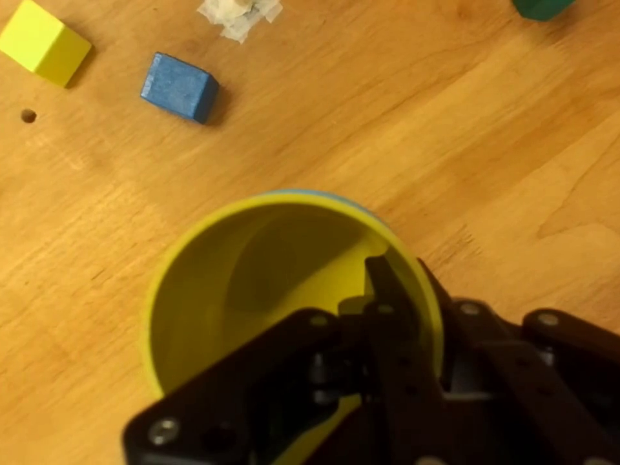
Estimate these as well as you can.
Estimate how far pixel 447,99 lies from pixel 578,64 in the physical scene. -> Approximately 8.5 centimeters.
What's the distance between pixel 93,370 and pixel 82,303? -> Approximately 4.6 centimeters.
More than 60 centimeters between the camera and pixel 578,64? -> No.
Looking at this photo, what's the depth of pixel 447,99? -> Approximately 30.4 centimeters.
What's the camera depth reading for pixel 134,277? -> Approximately 31.4 centimeters.
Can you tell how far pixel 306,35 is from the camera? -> Approximately 30.1 centimeters.
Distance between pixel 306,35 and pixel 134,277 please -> Approximately 19.3 centimeters.
